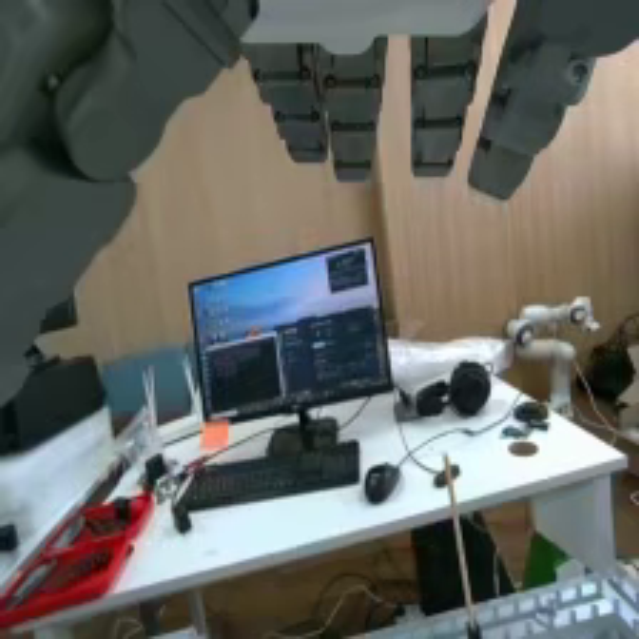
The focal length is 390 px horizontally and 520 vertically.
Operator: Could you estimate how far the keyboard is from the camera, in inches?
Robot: 37.1 in
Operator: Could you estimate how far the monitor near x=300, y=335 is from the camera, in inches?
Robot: 42.7 in
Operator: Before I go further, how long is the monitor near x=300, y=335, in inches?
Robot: 20.5 in
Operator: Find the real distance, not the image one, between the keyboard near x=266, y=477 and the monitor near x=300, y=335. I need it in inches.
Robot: 11.9 in
